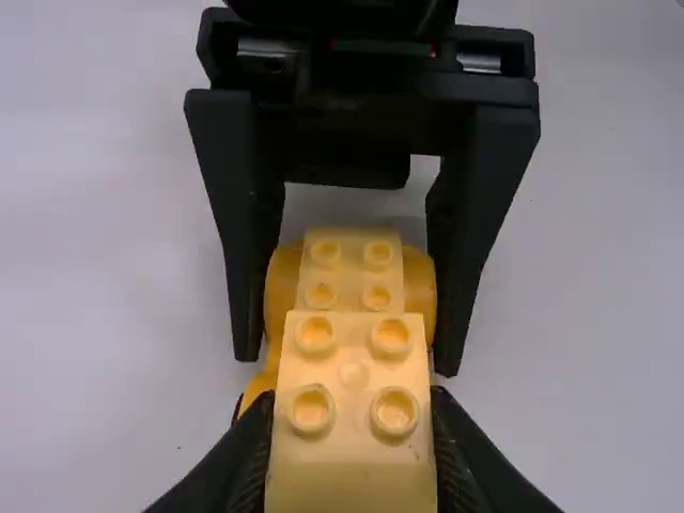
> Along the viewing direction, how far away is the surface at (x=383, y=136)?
137 mm from the camera.
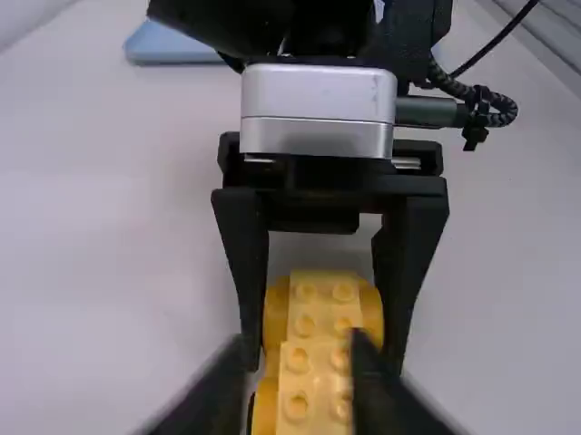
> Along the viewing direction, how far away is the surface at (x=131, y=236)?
234 mm from the camera.
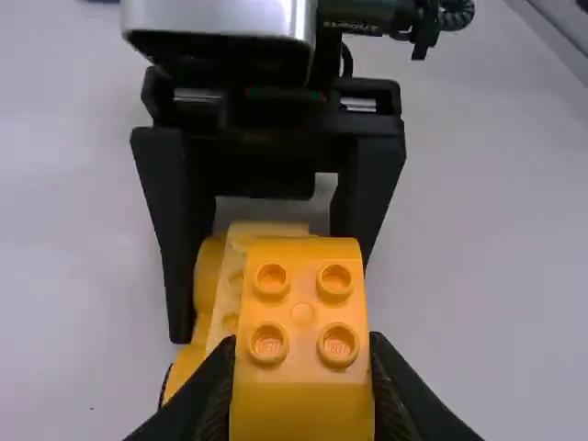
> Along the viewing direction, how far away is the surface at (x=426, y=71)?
323 mm from the camera.
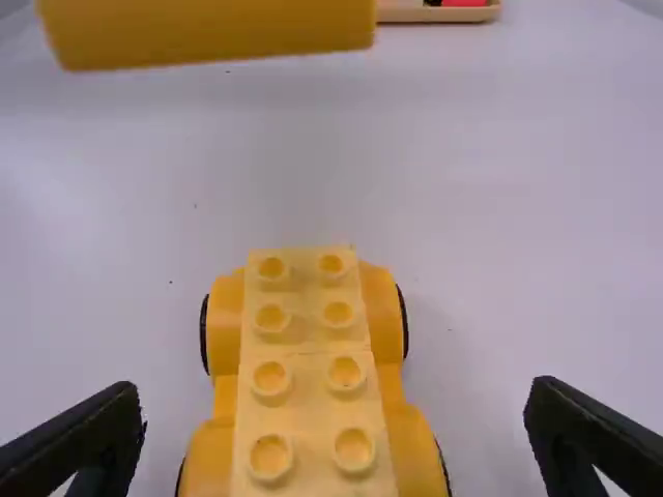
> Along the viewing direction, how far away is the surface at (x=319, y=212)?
196 mm from the camera.
